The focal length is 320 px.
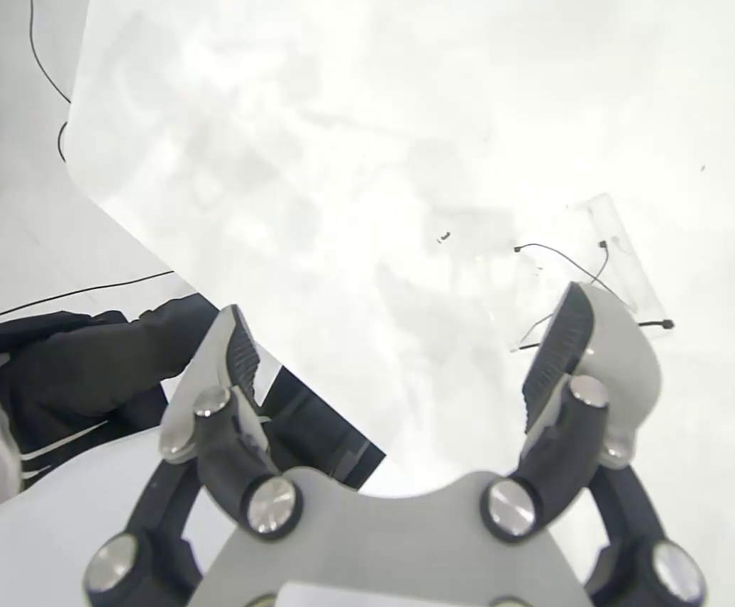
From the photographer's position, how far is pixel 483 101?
0.22m

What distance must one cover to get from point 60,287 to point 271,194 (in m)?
2.13

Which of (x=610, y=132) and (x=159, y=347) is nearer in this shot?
(x=610, y=132)

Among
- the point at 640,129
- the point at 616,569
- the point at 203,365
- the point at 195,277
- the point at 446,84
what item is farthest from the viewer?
the point at 195,277

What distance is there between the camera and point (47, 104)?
1.58 meters

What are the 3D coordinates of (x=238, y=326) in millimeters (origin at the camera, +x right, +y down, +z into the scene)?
(-42, 7, 108)

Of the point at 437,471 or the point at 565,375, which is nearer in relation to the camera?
the point at 565,375

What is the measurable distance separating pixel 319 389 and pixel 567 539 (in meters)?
0.25

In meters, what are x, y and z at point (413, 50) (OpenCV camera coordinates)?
(0.037, -0.197, 0.229)

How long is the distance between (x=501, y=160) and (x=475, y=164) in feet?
0.06

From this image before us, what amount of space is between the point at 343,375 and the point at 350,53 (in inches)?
11.25

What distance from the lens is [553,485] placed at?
0.06 metres

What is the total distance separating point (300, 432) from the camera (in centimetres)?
69.5

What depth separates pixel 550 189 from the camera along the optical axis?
0.692 ft

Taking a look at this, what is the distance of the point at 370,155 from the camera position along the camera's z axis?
0.26m

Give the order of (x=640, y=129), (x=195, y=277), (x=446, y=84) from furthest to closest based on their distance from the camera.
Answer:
(x=195, y=277) → (x=446, y=84) → (x=640, y=129)

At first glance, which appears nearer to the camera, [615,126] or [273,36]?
[615,126]

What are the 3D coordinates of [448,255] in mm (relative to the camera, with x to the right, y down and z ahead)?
(68, -40, 252)

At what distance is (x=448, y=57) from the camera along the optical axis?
22.0cm

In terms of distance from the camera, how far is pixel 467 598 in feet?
0.17

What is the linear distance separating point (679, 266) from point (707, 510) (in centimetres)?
17.8

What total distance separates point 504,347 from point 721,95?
20.9 centimetres

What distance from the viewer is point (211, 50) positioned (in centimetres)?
30.4
